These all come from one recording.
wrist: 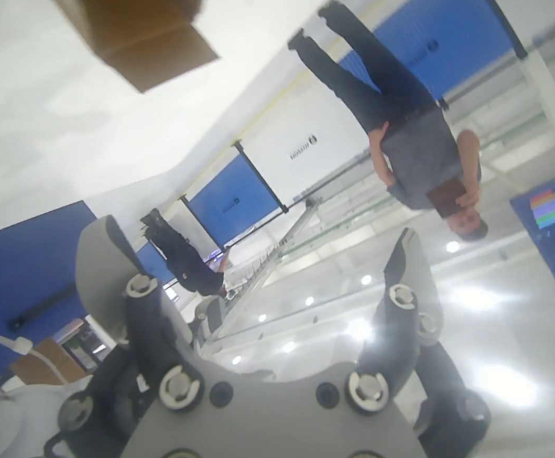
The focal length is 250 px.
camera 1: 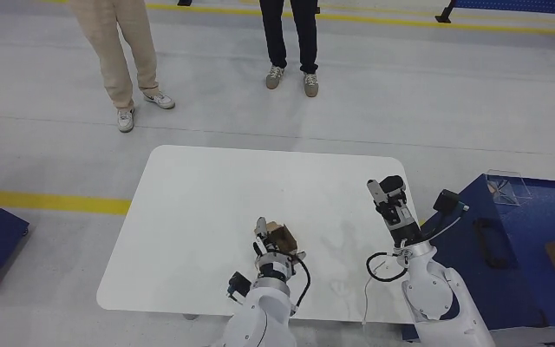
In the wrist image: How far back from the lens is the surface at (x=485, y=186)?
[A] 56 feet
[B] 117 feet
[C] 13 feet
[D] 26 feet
C
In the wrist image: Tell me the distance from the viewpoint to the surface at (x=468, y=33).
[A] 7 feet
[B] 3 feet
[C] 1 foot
A
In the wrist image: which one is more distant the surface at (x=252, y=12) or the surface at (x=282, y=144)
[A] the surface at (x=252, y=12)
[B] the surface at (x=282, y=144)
B
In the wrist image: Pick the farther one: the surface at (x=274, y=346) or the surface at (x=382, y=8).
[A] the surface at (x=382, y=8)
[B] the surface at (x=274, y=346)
B
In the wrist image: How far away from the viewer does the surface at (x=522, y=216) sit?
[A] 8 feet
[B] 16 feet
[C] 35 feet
A
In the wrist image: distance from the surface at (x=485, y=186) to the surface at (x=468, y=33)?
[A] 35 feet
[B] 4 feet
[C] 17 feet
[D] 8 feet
D
